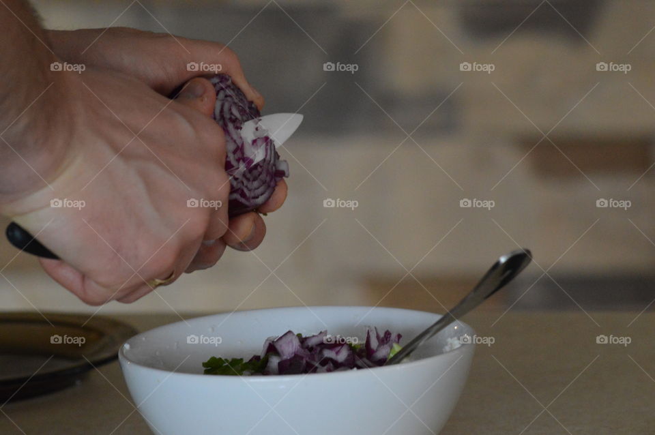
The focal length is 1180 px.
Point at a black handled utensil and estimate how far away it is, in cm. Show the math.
Position in the image: (27, 242)
Opposite edges: (7, 228), (58, 259)
Size in pixels = sqrt((58 - 7)^2 + (259 - 228)^2) = 60 px
Real size ≈ 3.0 cm
Distance from the camera = focal length * real size / size in pixels = 1180 * 3.0 / 60 = 59.0 cm
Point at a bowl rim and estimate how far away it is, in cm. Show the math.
Position in the image: (298, 376)
Opposite edges: (118, 357), (473, 346)
Size in pixels = sqrt((473 - 118)^2 + (357 - 346)^2) = 355 px
Real size ≈ 16.3 cm
Distance from the camera = focal length * real size / size in pixels = 1180 * 16.3 / 355 = 54.2 cm
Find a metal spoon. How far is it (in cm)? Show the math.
Position in the image: (472, 298)
Opposite edges: (385, 365), (529, 251)
Size in pixels = sqrt((529 - 385)^2 + (365 - 251)^2) = 184 px
Real size ≈ 9.3 cm
Distance from the camera = focal length * real size / size in pixels = 1180 * 9.3 / 184 = 59.6 cm
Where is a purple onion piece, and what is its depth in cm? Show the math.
Position in the image: (243, 152)
Opposite edges: (225, 74), (259, 205)
Size in pixels = sqrt((259 - 225)^2 + (205 - 74)^2) = 135 px
Real size ≈ 8.3 cm
Distance from the camera = focal length * real size / size in pixels = 1180 * 8.3 / 135 = 72.5 cm
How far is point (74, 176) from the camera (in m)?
0.577
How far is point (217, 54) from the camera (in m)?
0.776
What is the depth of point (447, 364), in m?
0.560
